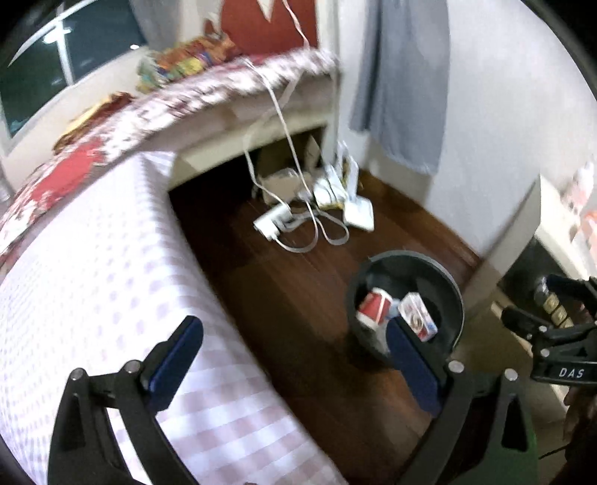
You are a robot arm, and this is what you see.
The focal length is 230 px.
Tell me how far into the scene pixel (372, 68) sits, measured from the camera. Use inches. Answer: That's 16.7 inches.
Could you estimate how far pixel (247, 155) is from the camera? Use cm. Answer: It's 67.9 centimetres away.
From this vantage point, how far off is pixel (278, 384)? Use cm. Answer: 50.9 centimetres, roughly.
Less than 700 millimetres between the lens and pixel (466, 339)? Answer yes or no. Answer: Yes.
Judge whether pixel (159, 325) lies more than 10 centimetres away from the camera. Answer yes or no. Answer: Yes.
